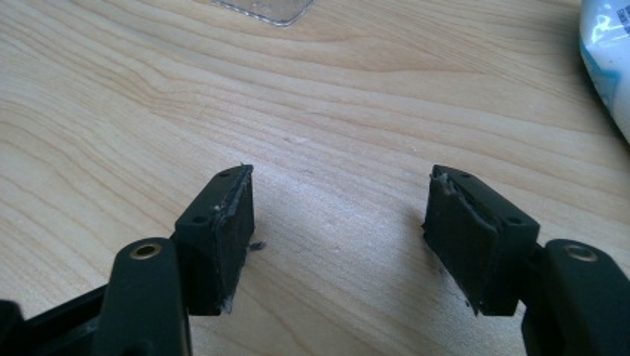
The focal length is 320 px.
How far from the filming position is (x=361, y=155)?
0.12 m

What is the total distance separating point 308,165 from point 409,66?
0.07 meters

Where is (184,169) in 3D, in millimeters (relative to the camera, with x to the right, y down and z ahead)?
(-47, -3, 117)

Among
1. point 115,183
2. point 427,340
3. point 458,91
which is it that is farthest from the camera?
point 458,91

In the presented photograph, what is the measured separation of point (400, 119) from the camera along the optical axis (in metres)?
0.13

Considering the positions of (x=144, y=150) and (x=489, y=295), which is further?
(x=144, y=150)

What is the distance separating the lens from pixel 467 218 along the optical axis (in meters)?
0.07

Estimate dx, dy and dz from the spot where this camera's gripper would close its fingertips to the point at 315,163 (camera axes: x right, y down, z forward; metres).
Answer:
(-0.008, -0.012, 0.006)

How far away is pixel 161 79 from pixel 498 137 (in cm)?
14.2

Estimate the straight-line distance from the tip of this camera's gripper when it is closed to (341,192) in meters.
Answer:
0.002

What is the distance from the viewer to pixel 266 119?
0.13 m

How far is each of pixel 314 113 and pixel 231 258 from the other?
0.07 metres

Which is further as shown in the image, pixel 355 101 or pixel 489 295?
pixel 355 101

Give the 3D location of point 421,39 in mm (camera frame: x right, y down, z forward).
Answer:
(51, -66, 153)

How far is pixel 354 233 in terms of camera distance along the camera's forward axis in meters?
0.11

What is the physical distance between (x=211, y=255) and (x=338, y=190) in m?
0.06

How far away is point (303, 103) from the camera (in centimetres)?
13.3

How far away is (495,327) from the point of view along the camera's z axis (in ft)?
0.30

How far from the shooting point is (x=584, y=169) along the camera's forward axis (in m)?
0.12

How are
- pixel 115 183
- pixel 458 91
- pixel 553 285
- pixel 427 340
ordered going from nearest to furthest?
1. pixel 553 285
2. pixel 427 340
3. pixel 115 183
4. pixel 458 91

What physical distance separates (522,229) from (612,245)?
0.07 metres

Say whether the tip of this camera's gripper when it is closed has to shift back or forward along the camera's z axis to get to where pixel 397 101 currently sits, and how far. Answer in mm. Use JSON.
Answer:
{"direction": "forward", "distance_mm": 21}

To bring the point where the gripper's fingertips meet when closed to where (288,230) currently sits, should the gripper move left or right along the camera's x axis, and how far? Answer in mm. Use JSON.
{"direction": "left", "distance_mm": 17}

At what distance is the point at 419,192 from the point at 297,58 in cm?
8.1

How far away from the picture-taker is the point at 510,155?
0.397 ft

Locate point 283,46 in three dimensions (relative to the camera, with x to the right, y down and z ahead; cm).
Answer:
(-1.5, -6.1, 15.0)
